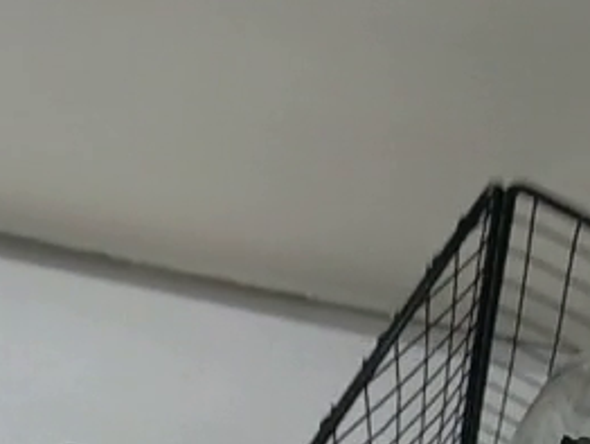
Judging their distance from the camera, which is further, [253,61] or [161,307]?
[161,307]

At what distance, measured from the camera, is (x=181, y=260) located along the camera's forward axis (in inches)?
22.35

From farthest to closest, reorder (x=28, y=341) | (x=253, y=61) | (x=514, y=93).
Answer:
(x=28, y=341) > (x=253, y=61) > (x=514, y=93)

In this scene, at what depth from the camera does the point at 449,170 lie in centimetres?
45.5

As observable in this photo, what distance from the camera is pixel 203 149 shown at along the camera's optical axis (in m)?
0.501

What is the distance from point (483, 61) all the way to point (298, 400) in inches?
7.86

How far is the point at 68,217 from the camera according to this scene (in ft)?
1.885

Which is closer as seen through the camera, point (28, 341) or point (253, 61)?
point (253, 61)

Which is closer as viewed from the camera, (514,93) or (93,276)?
(514,93)

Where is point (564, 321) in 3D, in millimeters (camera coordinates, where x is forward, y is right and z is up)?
(492, 152, -56)

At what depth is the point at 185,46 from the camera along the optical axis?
0.461 m

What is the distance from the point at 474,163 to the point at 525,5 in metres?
0.087

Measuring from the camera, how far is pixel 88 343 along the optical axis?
51.9 cm

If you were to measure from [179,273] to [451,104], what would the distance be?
0.213 m

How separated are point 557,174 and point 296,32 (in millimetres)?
143

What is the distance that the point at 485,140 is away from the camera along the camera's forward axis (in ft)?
1.435

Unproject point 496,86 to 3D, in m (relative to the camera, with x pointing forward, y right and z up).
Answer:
(0.417, 0.093, 0.062)

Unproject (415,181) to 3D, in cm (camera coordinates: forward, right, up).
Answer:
(46.7, 6.3, 2.0)

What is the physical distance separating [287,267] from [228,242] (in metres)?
0.038

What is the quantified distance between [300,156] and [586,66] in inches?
6.13

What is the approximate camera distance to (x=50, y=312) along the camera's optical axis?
0.539 m

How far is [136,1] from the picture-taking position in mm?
454

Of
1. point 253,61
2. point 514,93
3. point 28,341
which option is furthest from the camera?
point 28,341
